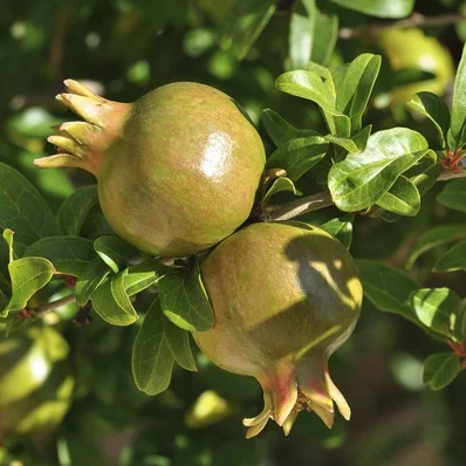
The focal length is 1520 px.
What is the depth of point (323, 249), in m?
0.601
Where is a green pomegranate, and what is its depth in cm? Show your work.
Location: (164, 164)
Opposite edges: (59, 127), (253, 197)
Size in the image = sqrt((253 - 59)^2 + (197 - 127)^2) = 206 px
Actual size: about 8.0 cm
Distance = focal length * actual size / size in the image = 1520 * 8.0 / 206 = 59.0 cm
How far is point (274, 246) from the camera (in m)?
0.591
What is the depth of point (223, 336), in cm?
59.1
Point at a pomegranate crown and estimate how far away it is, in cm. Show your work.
Location: (87, 131)
Opposite edges: (60, 166), (103, 98)
Size in the image = sqrt((103 - 60)^2 + (166 - 98)^2) = 80 px
Actual size: about 3.1 cm
Distance = focal length * actual size / size in the image = 1520 * 3.1 / 80 = 58.9 cm
